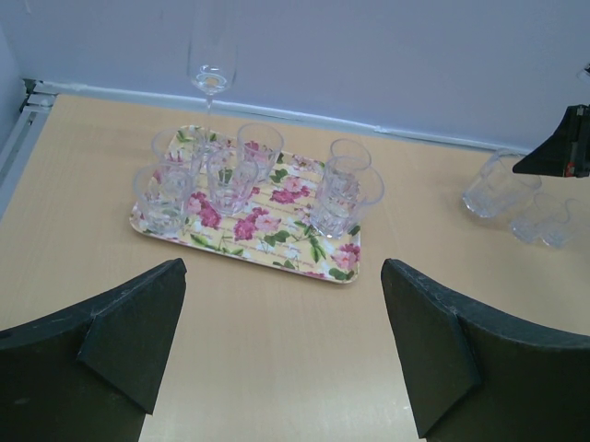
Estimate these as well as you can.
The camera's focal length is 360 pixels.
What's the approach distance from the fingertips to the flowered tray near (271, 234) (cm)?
Roughly 21.5 centimeters.
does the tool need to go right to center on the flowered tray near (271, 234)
No.
